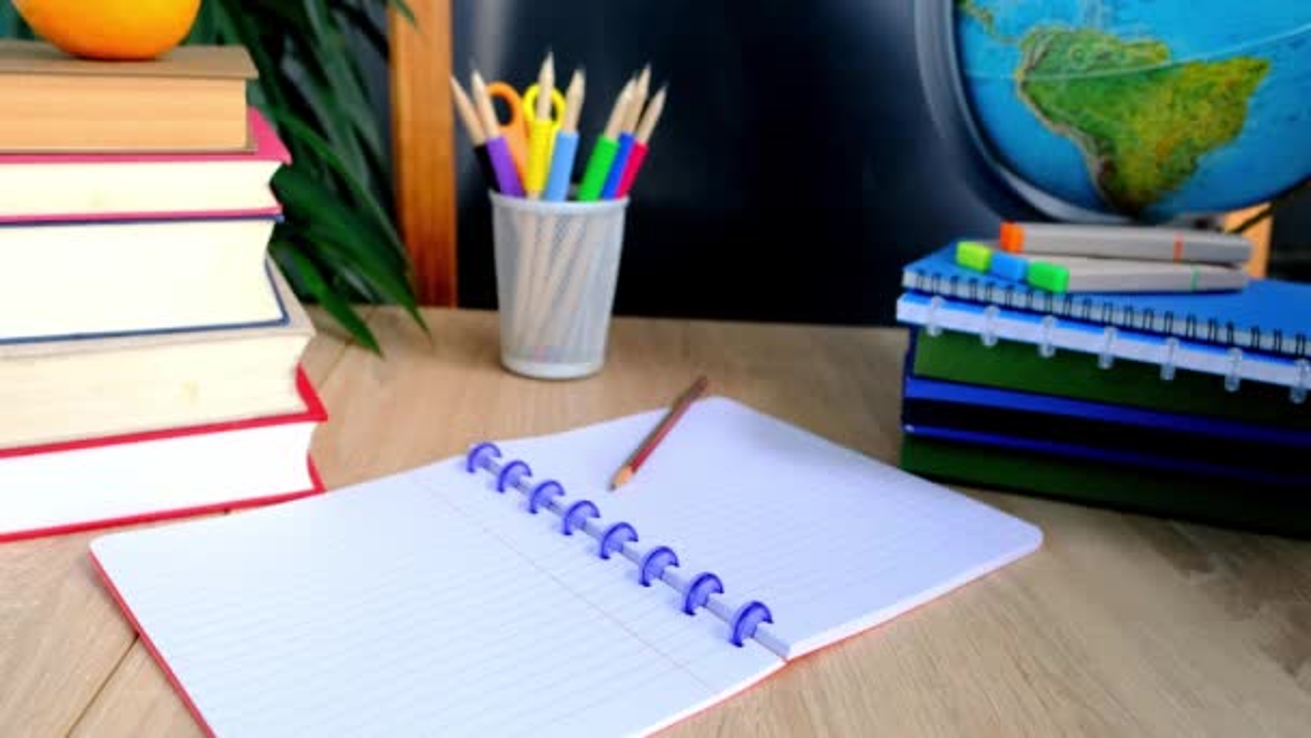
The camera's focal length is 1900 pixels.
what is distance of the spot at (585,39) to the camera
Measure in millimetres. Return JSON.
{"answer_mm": 1096}
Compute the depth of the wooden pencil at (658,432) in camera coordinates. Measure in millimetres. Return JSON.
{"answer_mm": 903}
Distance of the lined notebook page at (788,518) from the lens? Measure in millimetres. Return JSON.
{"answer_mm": 825}
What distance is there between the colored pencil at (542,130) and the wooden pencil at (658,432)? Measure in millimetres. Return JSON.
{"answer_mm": 180}
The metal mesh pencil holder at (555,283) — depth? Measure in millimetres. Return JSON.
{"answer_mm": 987}
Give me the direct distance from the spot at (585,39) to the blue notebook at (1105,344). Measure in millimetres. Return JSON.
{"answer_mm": 393}
